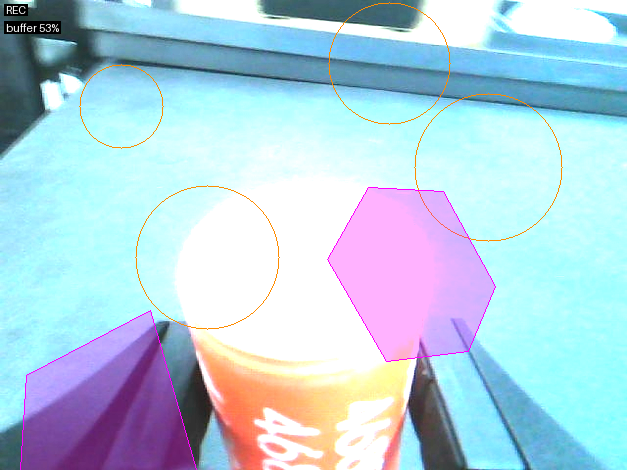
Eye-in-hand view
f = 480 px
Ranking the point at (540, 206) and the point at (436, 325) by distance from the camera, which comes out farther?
the point at (540, 206)
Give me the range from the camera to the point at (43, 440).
0.069 metres
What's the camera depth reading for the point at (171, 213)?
0.481 metres
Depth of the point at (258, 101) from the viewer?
0.730 metres
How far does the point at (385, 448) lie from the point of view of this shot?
0.103 metres
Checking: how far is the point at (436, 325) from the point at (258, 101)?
0.659 metres
